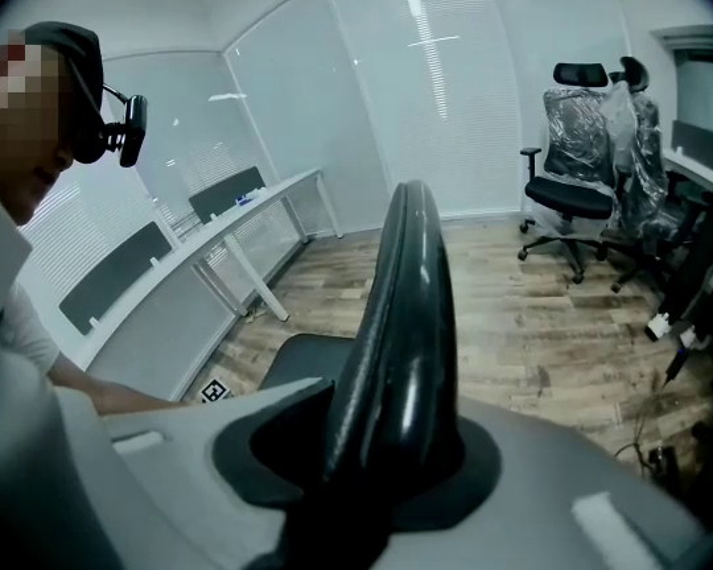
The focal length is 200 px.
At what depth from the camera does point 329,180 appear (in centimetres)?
177.5

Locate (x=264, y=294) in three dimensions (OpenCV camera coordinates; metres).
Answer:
(-0.579, 0.063, 1.192)

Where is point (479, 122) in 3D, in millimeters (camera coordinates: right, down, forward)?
(905, -1206, 1063)

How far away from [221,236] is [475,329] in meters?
1.345

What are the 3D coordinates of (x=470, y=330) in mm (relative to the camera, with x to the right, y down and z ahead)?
(540, 218, 850)

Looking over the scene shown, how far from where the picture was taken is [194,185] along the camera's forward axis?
1.163 meters

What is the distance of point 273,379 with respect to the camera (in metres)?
0.523

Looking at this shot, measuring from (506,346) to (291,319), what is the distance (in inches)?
49.72

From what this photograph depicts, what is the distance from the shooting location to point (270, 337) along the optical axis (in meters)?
1.268

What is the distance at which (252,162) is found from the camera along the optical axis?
5.311ft

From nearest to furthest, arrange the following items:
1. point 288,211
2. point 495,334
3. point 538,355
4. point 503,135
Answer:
point 538,355 → point 495,334 → point 503,135 → point 288,211

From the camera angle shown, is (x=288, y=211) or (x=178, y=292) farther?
(x=288, y=211)

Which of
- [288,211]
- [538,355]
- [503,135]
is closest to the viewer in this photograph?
[538,355]

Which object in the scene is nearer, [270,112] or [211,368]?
[211,368]

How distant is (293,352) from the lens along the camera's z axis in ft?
1.920

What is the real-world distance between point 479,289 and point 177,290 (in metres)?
1.954

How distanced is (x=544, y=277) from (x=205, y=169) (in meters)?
2.468

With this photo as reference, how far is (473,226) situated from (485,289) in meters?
0.748

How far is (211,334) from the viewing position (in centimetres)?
135.2

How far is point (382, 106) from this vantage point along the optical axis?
3.988ft

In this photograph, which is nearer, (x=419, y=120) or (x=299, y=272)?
(x=419, y=120)

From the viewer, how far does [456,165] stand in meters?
1.348

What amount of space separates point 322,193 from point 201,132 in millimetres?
1204
